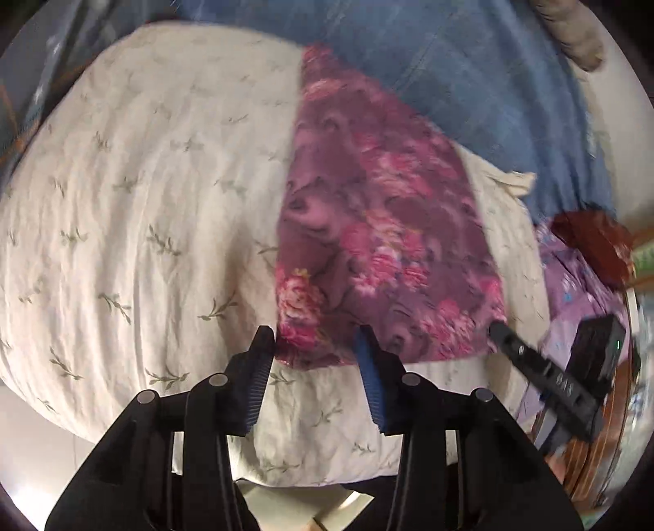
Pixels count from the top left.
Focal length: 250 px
**Question:** is point (x=118, y=251) nearer to camera compared to point (x=447, y=416)
True or false?
**Answer:** false

**Question:** Give me the direct distance from point (x=252, y=284) to point (x=330, y=209). I need it in cm. Tell me briefly.
**Answer:** Point (x=330, y=209) lies at a distance from point (x=252, y=284) of about 6 centimeters.

**Question:** camera to point (x=413, y=241) distance pls
I need it in cm. Tell me briefly.
**Answer:** Seen from the camera, point (x=413, y=241) lies at a depth of 17 centimeters.

**Question:** depth of point (x=330, y=209)
I need it in cm. Tell me briefly.
**Answer:** Point (x=330, y=209) lies at roughly 14 centimeters from the camera.

**Question:** Of the two, point (x=252, y=284) and point (x=290, y=326), which one is farther back? Tell me briefly.
**Answer:** Ranking point (x=252, y=284) and point (x=290, y=326) by depth, the farther comes out as point (x=252, y=284).

**Question:** Find the distance between point (x=112, y=248) and the camera. I need it in cm. Tell me briefly.
**Answer:** Along the camera's viewing axis, point (x=112, y=248) is 11 centimeters out.

